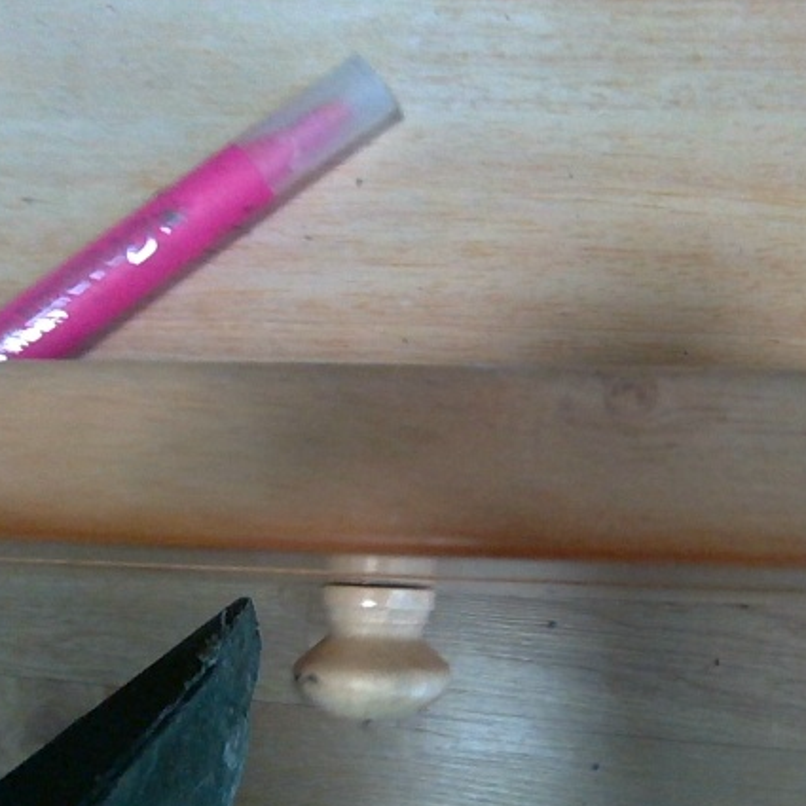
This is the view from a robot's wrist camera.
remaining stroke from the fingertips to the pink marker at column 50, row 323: 3 inches.
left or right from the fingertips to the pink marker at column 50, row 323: Left.
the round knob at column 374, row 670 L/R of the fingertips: Left.
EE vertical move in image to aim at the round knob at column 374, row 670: Down.
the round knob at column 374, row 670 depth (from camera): 5 inches.
